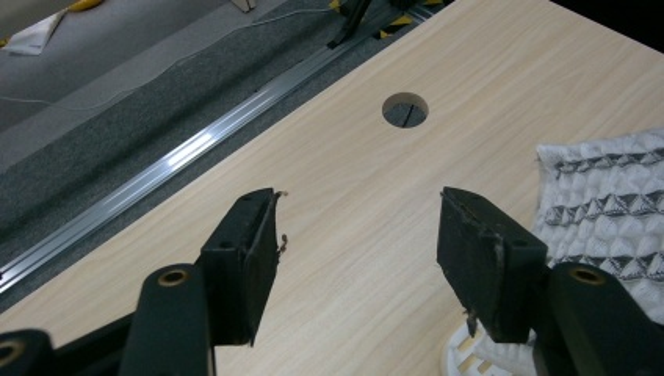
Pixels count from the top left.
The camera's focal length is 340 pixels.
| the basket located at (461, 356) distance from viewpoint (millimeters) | 247 |
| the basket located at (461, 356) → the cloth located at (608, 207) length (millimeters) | 188 |
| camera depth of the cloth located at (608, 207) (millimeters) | 296 |
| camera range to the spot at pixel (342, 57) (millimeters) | 1290 |
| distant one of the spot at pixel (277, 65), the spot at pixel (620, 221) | spot at pixel (277, 65) |
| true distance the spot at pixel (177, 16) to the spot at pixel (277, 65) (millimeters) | 591 |
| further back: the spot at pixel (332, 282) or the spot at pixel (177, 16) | spot at pixel (177, 16) |
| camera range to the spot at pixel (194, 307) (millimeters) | 59 |
